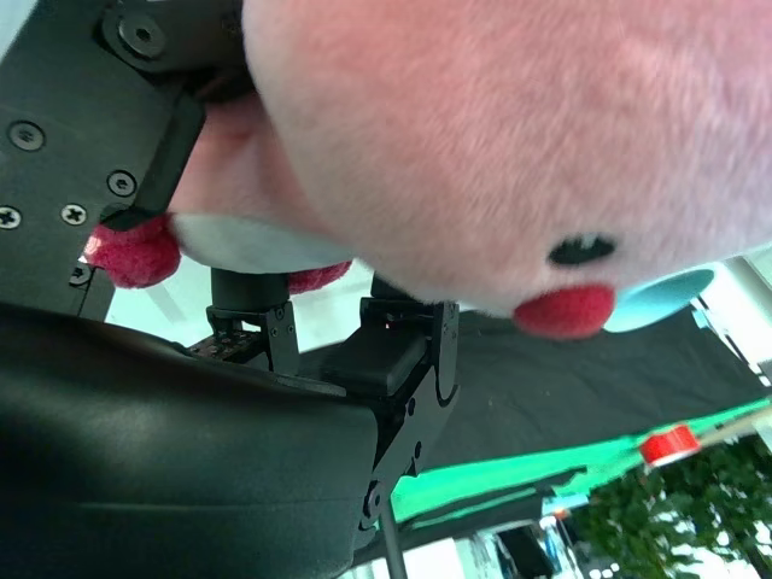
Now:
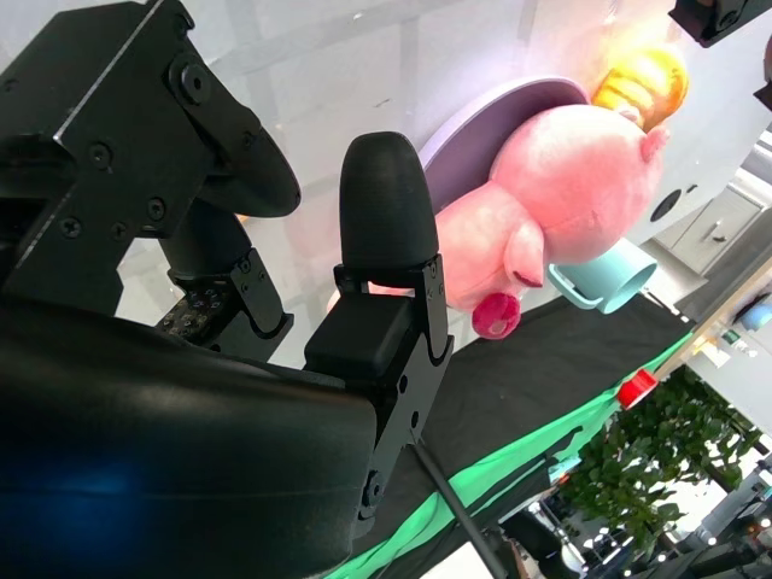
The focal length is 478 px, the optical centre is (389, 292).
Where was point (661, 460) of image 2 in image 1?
[698, 524]
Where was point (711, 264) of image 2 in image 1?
out of view
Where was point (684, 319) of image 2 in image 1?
[764, 381]
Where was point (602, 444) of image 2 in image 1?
[634, 486]
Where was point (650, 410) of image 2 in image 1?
[702, 468]
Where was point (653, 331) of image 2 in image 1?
[714, 382]
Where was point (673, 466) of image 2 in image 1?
[708, 534]
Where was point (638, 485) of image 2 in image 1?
[662, 542]
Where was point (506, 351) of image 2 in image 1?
[514, 353]
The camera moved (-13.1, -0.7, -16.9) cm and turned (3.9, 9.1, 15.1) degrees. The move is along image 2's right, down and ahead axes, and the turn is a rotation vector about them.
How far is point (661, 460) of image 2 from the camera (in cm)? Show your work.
Same point in image 1: (698, 524)
Lens distortion: small
With the camera's turn undone = (698, 524) rotated by (-3.9, -9.1, -15.1) degrees = (656, 467)
Shift in y = 467 - 460 = 7 px, too small to triangulate
Depth ≈ 374.0 cm
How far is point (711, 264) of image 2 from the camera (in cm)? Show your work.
Same point in image 1: out of view, so can't triangulate
Depth ≈ 192.0 cm
